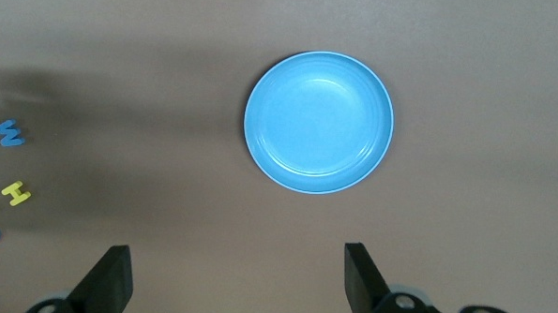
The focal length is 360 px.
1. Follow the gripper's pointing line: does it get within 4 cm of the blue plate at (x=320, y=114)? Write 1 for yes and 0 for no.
0
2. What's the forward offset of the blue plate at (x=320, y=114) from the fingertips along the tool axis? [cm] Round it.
34
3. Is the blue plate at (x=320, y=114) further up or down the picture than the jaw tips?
up
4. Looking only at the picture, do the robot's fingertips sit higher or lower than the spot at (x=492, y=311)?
higher
